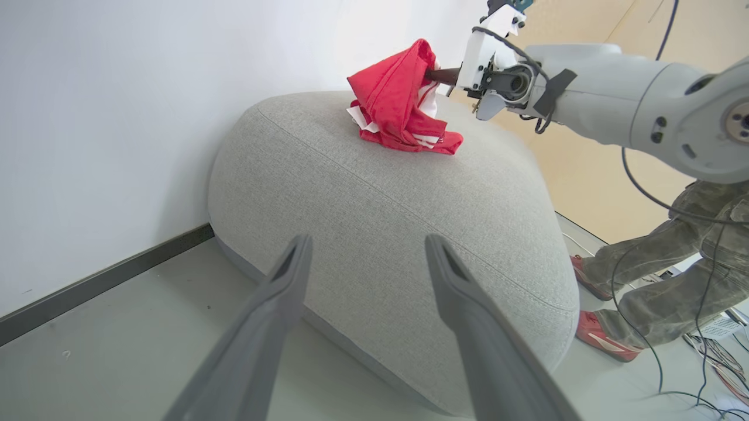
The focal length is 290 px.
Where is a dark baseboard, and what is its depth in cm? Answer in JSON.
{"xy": [106, 280], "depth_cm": 43.4}
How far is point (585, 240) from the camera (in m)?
1.55
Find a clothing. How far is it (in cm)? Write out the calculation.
Pixel: (398, 99)
Endpoints: (384, 59), (415, 151)
Size in pixels = sqrt((415 - 384)^2 + (151 - 59)^2) = 97 px
Real size ≈ 13.0 cm
Depth = focal length * real size / size in pixels = 290 * 13.0 / 97 = 38.9 cm
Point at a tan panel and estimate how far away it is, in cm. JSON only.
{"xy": [591, 175], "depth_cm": 160.5}
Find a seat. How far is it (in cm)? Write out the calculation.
Pixel: (375, 193)
Endpoints: (250, 107), (567, 350)
Size in pixels = sqrt((567 - 250)^2 + (350 - 107)^2) = 399 px
Real size ≈ 51.2 cm
Depth = focal length * real size / size in pixels = 290 * 51.2 / 399 = 37.2 cm
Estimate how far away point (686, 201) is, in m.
0.85
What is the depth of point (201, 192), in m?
0.52
